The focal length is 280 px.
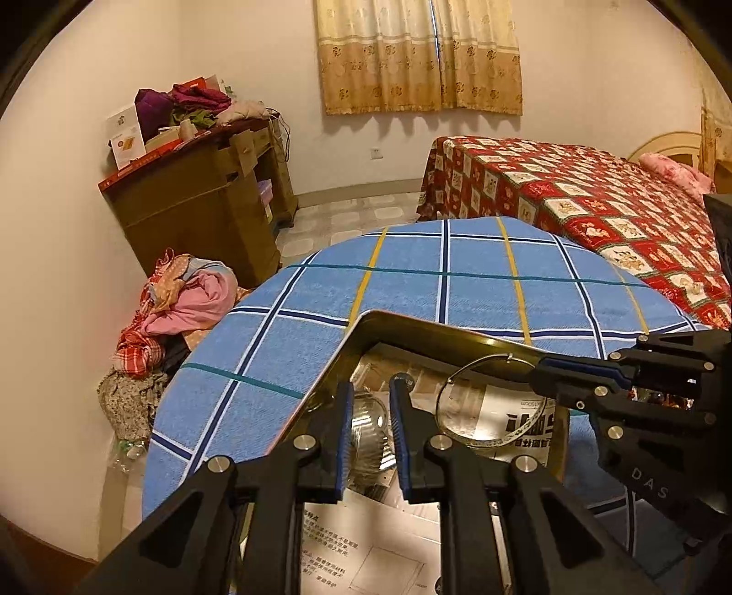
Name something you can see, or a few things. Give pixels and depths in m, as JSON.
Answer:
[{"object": "red quilt", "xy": [595, 206], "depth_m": 0.418}, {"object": "gold tin box", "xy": [412, 323], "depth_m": 0.191}, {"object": "silver metal watch", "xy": [366, 426], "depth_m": 0.166}, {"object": "wooden desk", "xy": [197, 211], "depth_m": 0.863}]

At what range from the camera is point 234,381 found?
0.206 metres

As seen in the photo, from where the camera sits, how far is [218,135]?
0.708m

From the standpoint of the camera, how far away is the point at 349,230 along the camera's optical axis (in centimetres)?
168.1

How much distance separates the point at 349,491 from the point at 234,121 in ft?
4.766

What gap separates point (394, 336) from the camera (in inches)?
8.25

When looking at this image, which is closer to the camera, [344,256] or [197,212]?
[344,256]

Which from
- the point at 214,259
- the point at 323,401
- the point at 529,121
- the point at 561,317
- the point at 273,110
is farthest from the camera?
the point at 529,121

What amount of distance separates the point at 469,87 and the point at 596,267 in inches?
76.48

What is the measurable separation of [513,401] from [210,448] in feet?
0.722

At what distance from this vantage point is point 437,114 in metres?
1.627

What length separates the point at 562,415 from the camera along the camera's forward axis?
0.427 ft

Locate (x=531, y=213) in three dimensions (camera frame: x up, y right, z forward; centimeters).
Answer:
(23.1, 36.6, 52.9)

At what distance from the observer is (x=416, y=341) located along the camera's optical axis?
0.666 feet

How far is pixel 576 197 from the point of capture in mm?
454

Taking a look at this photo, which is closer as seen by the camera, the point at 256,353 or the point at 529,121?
the point at 256,353

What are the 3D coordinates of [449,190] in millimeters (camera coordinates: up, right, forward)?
(520, 335, 1053)

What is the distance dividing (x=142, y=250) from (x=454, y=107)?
6.775 feet
